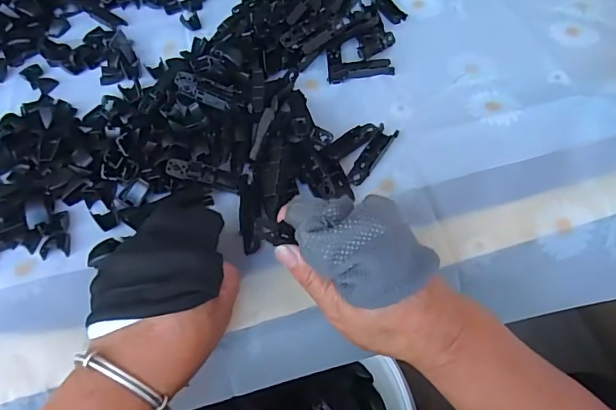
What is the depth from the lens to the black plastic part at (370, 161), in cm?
41.7
